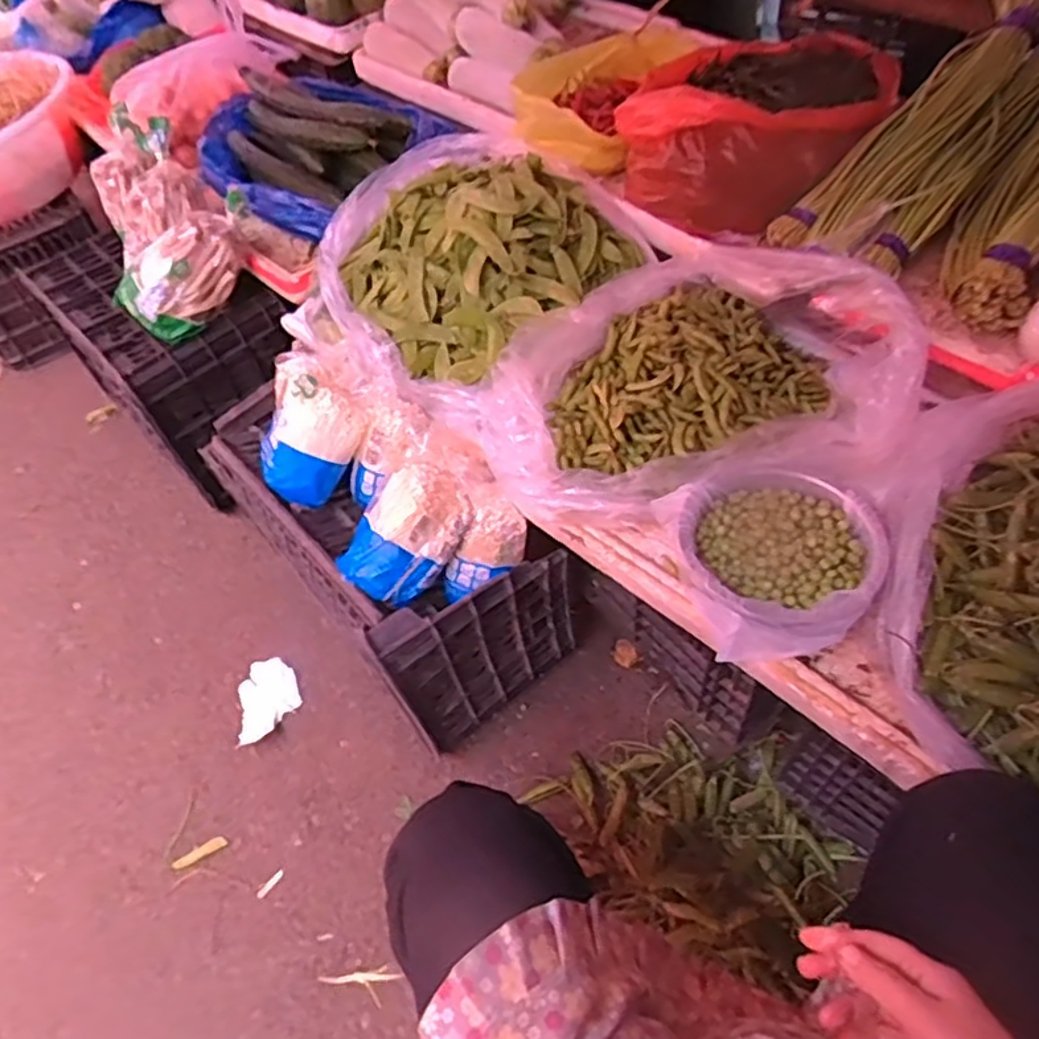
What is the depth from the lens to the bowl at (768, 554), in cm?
72.7
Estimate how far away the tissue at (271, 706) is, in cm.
116.3
